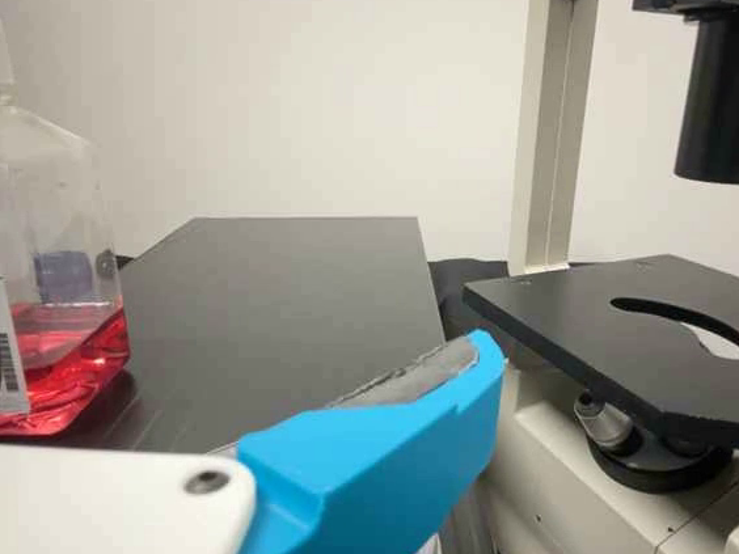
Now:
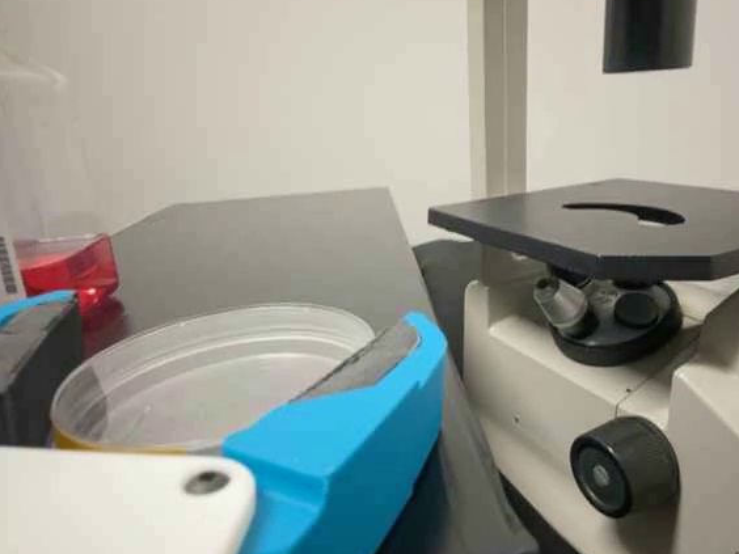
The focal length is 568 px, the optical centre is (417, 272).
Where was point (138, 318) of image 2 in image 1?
[149, 404]
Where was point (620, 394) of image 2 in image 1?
[661, 533]
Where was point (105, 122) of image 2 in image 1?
[135, 115]
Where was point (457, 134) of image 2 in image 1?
[493, 155]
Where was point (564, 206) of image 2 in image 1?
[613, 302]
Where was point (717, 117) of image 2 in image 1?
out of view
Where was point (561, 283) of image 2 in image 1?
[607, 405]
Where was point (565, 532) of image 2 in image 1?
out of view
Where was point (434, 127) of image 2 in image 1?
[469, 146]
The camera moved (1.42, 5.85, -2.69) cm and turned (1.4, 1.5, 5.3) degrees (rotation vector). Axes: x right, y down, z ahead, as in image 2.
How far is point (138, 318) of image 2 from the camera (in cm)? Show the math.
Same point in image 1: (149, 404)
Lens distortion: small
Corrected for the turn = (149, 404) rotated by (-1.4, -1.5, -5.3) degrees = (143, 446)
Parallax in y = 446 - 318 = 128 px
Pixels from centre = 446 - 272 = 174 px
Depth = (focal length * move down - pixels from centre * move ahead) / parallax = (568 * 5.85 - 174 * (-2.69)) / 128 = (3322.8 - (-468.06)) / 128 = 3790.86 / 128 = 29.6 cm
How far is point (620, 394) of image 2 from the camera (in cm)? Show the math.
Same point in image 1: (661, 533)
Lens distortion: small
Corrected for the turn = (661, 533) rotated by (-1.4, -1.5, -5.3) degrees = (670, 524)
Parallax in y = 524 - 394 = 130 px
Pixels from centre = 524 - 272 = 252 px
Depth = (focal length * move down - pixels from centre * move ahead) / parallax = (568 * 5.85 - 252 * (-2.69)) / 130 = (3322.8 - (-677.88)) / 130 = 4000.68 / 130 = 30.8 cm
